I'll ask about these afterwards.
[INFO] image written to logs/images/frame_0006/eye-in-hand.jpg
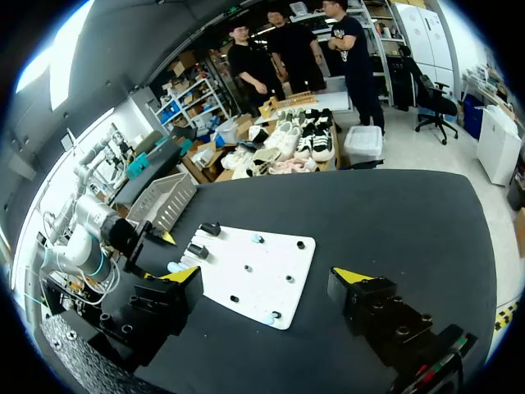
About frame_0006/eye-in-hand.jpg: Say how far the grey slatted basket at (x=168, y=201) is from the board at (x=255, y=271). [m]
approximately 0.381m
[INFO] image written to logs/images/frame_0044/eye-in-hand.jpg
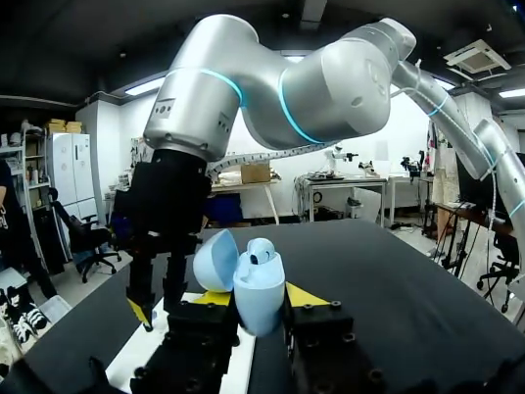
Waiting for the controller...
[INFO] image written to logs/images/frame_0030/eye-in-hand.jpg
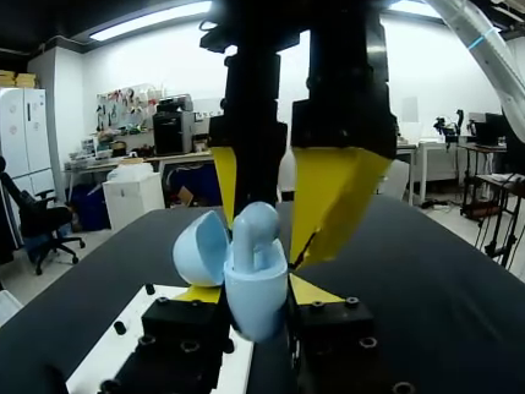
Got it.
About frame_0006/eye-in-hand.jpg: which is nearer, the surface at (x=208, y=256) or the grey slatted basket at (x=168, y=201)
the surface at (x=208, y=256)
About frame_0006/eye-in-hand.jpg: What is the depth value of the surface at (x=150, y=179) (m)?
approximately 1.191m
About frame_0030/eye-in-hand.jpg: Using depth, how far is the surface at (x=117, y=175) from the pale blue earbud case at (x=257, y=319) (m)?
approximately 2.371m
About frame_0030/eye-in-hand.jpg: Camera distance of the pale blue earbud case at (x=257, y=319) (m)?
approximately 0.089m
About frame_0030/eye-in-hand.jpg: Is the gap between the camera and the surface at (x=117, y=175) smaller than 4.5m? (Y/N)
Y
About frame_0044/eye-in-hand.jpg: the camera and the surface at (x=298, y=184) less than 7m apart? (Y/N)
Y
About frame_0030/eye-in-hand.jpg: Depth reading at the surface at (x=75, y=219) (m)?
approximately 2.555m
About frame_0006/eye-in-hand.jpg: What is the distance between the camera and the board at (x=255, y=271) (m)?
approximately 0.284m
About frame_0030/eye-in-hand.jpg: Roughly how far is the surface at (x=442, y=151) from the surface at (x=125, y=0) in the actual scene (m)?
approximately 4.671m
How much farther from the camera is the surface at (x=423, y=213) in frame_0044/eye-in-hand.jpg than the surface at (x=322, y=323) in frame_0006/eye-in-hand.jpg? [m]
2.584m
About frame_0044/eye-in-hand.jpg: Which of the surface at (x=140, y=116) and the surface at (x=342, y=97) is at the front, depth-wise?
the surface at (x=342, y=97)
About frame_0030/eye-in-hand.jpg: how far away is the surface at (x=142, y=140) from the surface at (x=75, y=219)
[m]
approximately 1.370m
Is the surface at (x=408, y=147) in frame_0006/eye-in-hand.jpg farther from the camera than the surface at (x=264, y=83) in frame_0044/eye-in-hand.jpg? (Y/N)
Y
